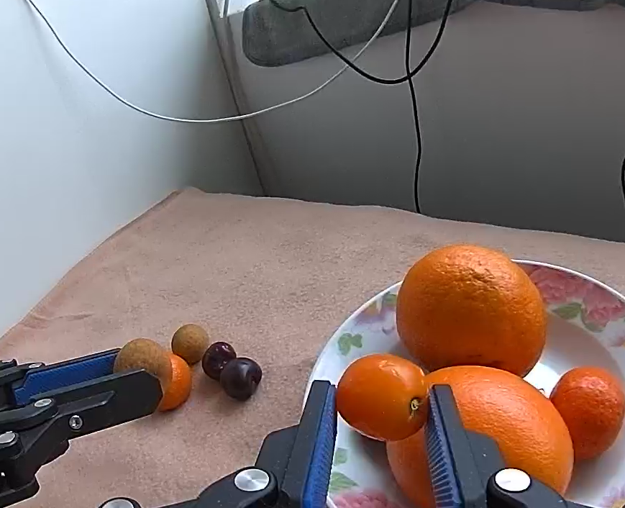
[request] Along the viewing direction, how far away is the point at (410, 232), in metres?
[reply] Close to 0.341 metres.
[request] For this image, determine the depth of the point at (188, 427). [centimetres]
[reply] The point at (188, 427) sits about 24.5 centimetres away.
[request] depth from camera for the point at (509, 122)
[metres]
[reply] Maybe 0.394 metres.
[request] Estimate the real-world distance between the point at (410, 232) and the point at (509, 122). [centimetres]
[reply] The distance is about 17.2 centimetres.
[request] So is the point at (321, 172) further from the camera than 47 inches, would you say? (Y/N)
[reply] N.
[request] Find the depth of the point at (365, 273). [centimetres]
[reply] It's about 31.5 centimetres away.
